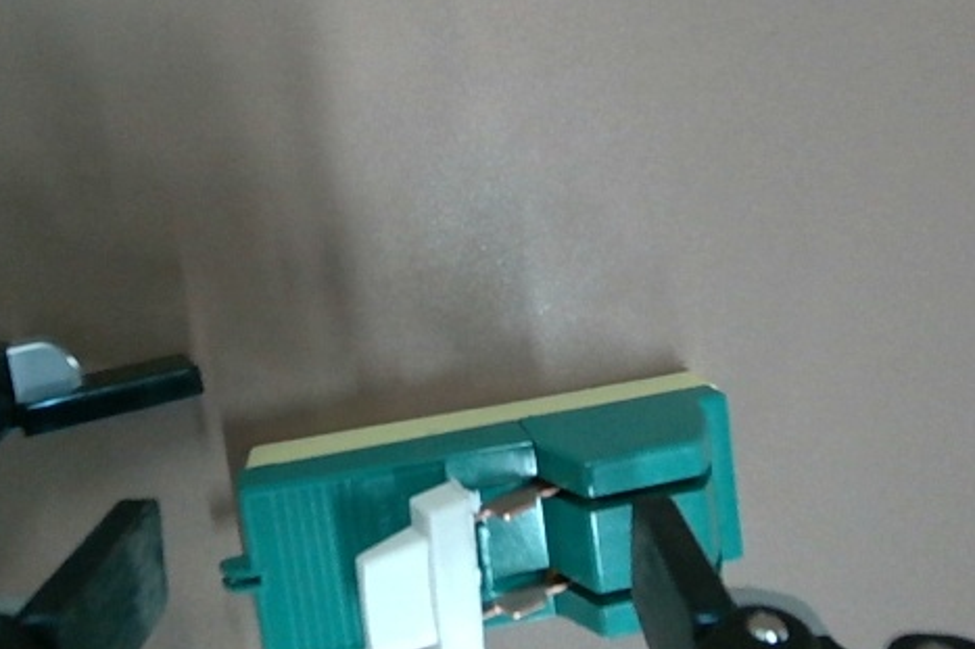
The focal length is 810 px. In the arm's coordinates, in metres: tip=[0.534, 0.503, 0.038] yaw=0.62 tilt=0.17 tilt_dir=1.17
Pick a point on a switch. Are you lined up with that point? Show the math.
Switch: at (326, 558)
Spot straight below the gripper: (395, 522)
Offset right in the picture ≈ -0.014 m
Offset up in the picture ≈ -0.013 m
Picture right, in the arm's axes = (cos(yaw), sin(yaw)) = (cos(0.62), sin(0.62)) = (0.814, 0.581)
Picture up, in the arm's axes = (-sin(yaw), cos(yaw)) = (-0.581, 0.814)
Move = offset right × picture right + offset up × picture up = -0.014 × (0.814, 0.581) + (-0.013) × (-0.581, 0.814) = (-0.004, -0.019) m
Goal = tip + move = (0.534, 0.503) + (-0.004, -0.019) = (0.530, 0.484) m
Length of the move = √((-0.004)² + (-0.019)²) = 0.019 m
Lined up (within 0.02 m)? 0.019 < 0.02, so yes
